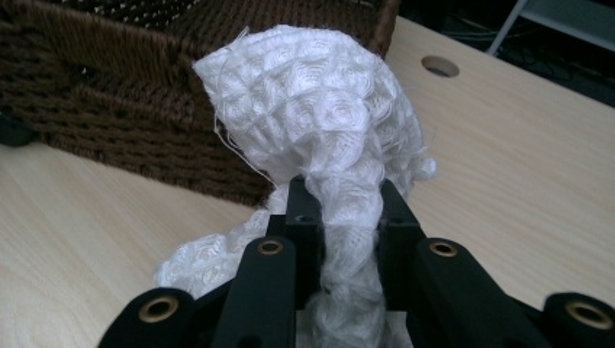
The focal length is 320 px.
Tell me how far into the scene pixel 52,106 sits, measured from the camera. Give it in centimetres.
Looks like 21.3 cm.
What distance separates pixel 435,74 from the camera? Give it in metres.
It's roughly 0.391 m from the lens.
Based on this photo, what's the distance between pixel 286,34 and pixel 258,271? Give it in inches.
approx 2.8 in
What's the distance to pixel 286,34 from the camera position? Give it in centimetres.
9.7 cm from the camera.
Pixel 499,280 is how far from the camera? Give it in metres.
0.222 m.
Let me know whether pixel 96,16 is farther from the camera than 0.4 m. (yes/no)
No.
